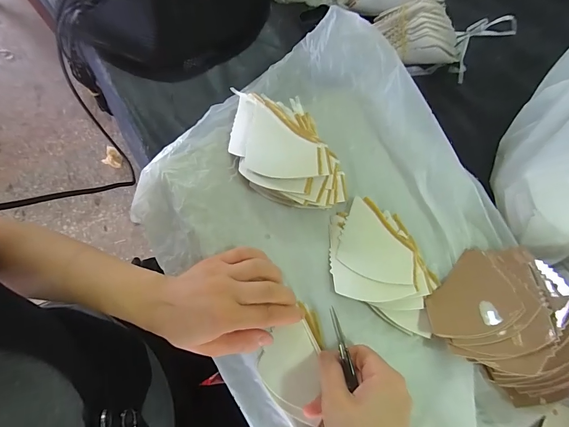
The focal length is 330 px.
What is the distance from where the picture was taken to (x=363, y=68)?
401mm

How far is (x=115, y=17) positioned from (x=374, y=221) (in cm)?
41.9

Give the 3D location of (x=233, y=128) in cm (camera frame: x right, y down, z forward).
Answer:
(-5.9, -9.8, 37.8)

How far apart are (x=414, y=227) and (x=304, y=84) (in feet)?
0.713

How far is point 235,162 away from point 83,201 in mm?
1002

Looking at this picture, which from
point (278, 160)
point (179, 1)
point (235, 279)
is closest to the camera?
point (235, 279)

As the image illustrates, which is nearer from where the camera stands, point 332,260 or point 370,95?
point 332,260

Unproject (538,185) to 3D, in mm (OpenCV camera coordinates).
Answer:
(246, -27, 319)

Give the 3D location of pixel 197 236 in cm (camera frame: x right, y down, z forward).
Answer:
(-9.2, 2.5, 34.1)

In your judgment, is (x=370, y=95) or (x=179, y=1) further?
(x=179, y=1)

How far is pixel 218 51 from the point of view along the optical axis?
455 millimetres

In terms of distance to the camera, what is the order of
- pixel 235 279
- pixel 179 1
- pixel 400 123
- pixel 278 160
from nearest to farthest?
pixel 235 279 → pixel 278 160 → pixel 400 123 → pixel 179 1

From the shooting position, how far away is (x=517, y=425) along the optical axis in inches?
11.43

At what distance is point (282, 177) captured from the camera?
32.5cm

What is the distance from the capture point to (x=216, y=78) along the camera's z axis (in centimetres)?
45.4

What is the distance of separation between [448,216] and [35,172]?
1.348 m

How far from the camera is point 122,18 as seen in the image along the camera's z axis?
16.90 inches

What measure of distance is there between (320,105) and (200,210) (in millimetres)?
196

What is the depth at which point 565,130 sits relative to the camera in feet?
0.990

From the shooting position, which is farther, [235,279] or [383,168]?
[383,168]

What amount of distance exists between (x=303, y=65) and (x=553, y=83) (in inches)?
10.62

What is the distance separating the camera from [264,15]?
1.568 feet

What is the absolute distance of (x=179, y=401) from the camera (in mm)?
462
